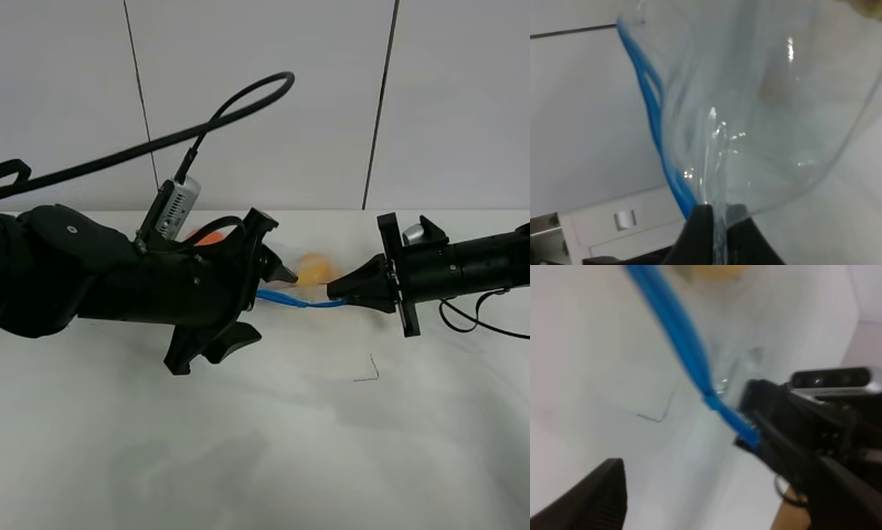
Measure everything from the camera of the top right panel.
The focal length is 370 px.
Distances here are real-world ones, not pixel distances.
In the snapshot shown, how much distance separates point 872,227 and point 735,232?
0.224m

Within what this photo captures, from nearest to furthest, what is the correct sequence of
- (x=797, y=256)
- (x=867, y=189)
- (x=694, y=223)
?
(x=694, y=223), (x=867, y=189), (x=797, y=256)

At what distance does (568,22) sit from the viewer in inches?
23.79

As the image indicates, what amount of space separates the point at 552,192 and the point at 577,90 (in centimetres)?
21.6

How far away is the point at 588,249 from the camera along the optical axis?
3.879ft

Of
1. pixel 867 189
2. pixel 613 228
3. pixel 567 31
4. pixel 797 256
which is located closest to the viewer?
pixel 867 189

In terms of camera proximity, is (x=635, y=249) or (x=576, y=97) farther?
(x=635, y=249)

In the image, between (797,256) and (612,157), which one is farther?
(612,157)

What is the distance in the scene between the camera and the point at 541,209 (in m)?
0.739

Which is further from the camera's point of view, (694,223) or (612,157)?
(612,157)

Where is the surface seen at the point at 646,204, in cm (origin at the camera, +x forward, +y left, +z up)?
(115.5, 18.5, -22.4)

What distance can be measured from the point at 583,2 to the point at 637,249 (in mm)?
857

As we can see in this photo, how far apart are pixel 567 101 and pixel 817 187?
490 mm

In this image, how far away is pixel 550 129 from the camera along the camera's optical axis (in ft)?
2.237

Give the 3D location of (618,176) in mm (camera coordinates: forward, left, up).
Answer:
(764, 179, -91)

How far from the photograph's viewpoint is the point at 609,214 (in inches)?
45.19

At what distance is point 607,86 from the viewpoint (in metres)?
0.673

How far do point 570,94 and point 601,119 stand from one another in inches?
2.78

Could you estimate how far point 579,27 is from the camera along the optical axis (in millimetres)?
611

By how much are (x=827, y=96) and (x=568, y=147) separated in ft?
1.751

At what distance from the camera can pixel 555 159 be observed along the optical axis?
2.320 ft

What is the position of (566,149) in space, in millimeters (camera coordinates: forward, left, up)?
(705, 262, -32)

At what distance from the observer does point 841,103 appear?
1.006 feet
